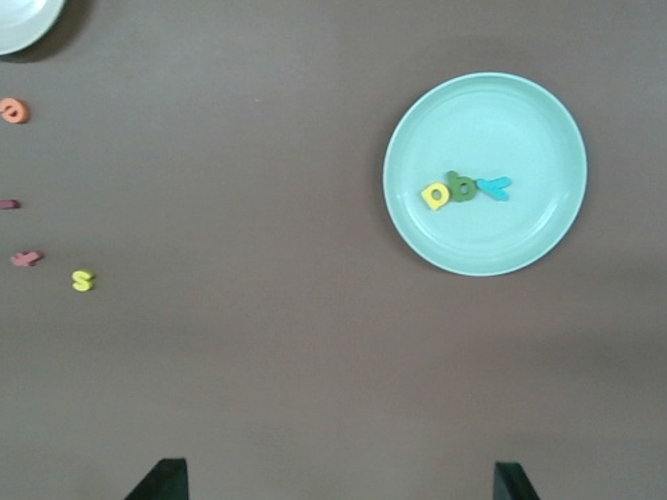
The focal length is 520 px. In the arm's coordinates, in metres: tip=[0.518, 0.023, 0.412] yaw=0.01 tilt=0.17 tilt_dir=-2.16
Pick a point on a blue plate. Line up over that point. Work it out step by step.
Blue plate: pixel (482, 127)
Where the gripper would land: (403, 241)
Gap right in the picture ~ 0.079 m
Gap up in the picture ~ 0.118 m
Picture right, in the arm's axes = (cos(yaw), sin(yaw)) = (cos(0.01), sin(0.01)) = (1.000, 0.010)
Picture up, in the arm's axes = (-sin(yaw), cos(yaw)) = (-0.010, 1.000)
Move = gap right * picture right + gap up * picture up = 0.079 * (1.000, 0.010) + 0.118 * (-0.010, 1.000) = (0.078, 0.119) m
Target = tip + move = (0.518, 0.023) + (0.078, 0.119) = (0.596, 0.142) m
Length of the move = sqrt(0.078**2 + 0.119**2) = 0.142 m
Lined up before moving (within 0.02 m)? 0.142 >= 0.02, so no
